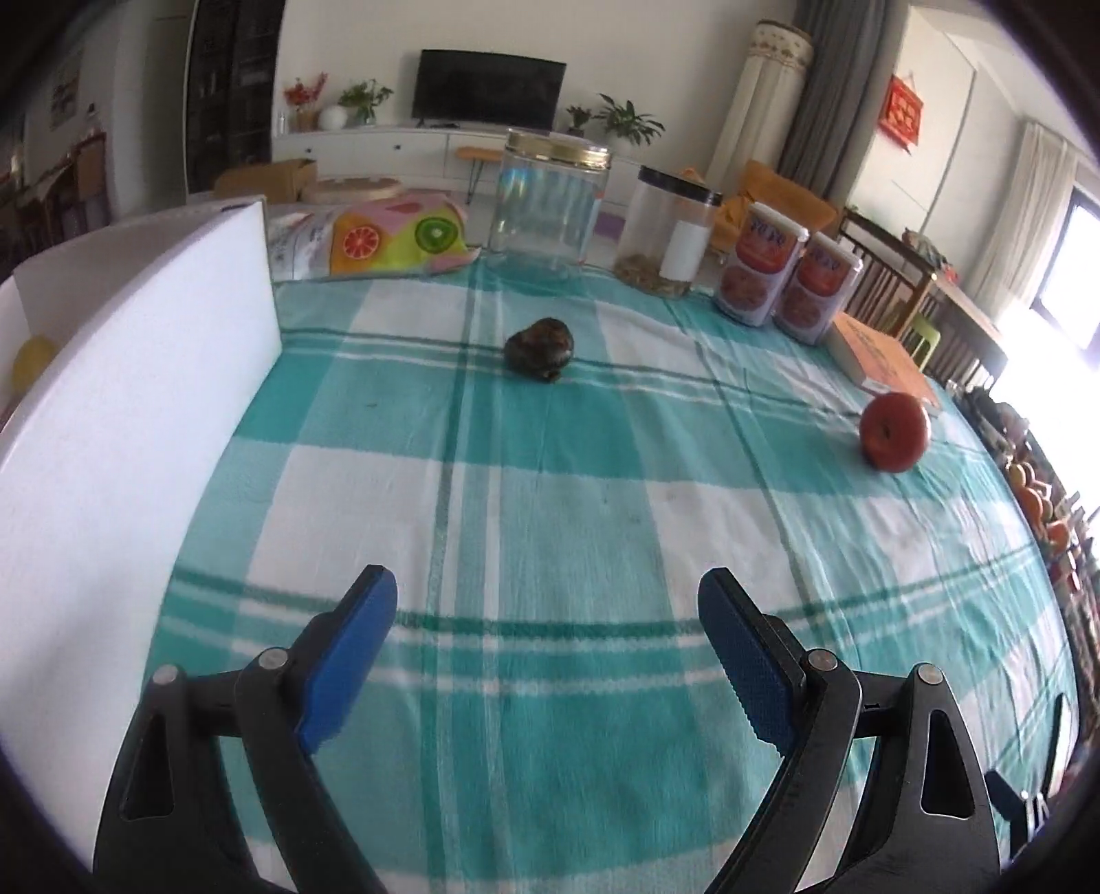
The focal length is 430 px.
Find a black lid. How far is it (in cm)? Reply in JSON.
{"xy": [678, 187], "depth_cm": 31.1}
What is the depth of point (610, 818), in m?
0.10
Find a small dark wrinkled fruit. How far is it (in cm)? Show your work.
Pixel: (540, 349)
Edges: (510, 370), (572, 335)
Size in pixels = sqrt((572 - 510)^2 + (370 - 335)^2) = 71 px
True size: about 4.1 cm
Depth = focal length * true size / size in pixels = 430 * 4.1 / 71 = 24.8 cm
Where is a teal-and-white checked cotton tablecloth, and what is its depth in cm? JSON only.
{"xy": [551, 482], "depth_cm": 20.1}
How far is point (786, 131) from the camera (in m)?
1.68
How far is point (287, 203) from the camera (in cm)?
178.2
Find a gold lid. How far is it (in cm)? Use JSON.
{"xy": [558, 150], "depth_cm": 26.7}
